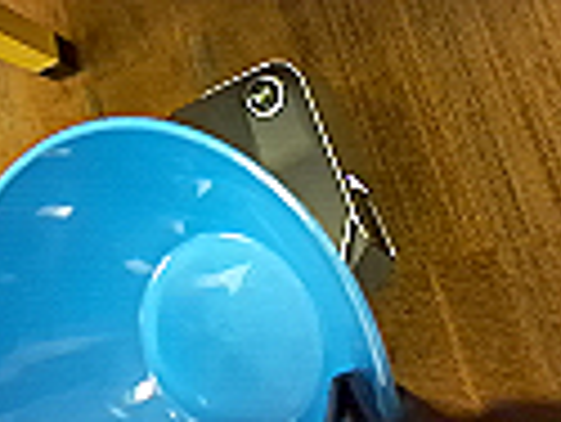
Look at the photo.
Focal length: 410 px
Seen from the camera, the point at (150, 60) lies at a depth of 989 mm.
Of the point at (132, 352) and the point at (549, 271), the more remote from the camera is the point at (549, 271).
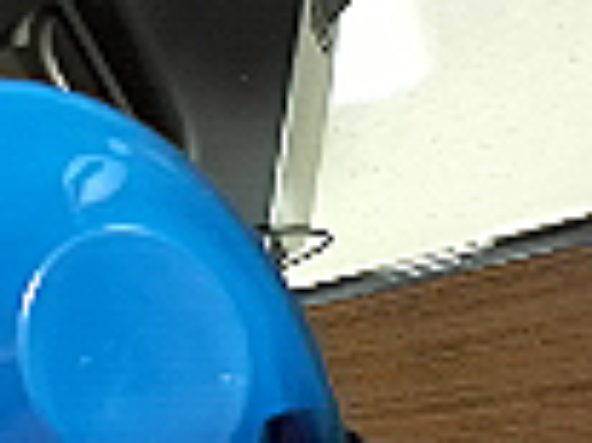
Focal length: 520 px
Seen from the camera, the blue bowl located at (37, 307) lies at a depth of 172 mm.
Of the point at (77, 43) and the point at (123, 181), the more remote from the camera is the point at (77, 43).
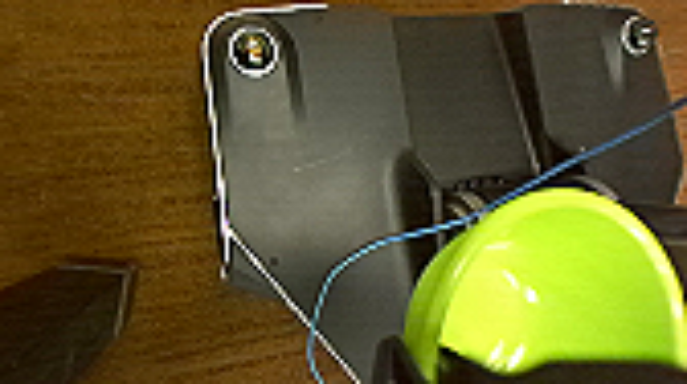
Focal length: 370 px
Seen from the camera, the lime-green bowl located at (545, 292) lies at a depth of 151 mm.
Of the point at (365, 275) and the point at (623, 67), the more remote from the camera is the point at (623, 67).
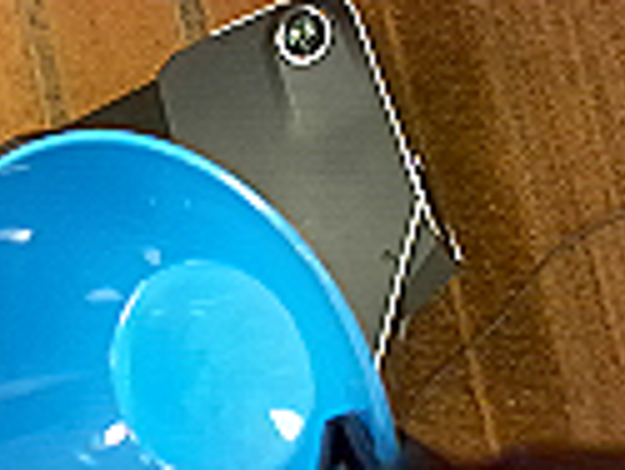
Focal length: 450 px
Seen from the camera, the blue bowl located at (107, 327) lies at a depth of 185 mm.
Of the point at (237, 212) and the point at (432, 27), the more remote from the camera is the point at (432, 27).
